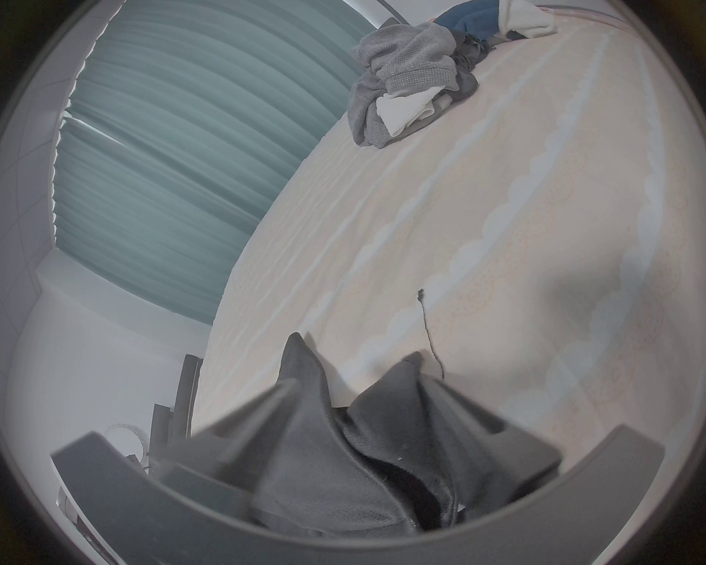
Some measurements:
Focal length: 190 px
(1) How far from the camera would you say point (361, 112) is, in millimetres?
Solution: roughly 253 millimetres
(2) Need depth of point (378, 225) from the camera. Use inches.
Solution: roughly 7.1 inches
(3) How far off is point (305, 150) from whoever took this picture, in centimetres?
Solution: roughly 117.6 centimetres
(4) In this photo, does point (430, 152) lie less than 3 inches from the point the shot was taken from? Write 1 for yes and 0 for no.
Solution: 0
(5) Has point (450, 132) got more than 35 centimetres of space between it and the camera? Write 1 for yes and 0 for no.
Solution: 0
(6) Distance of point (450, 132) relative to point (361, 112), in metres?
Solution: roughly 0.182 metres
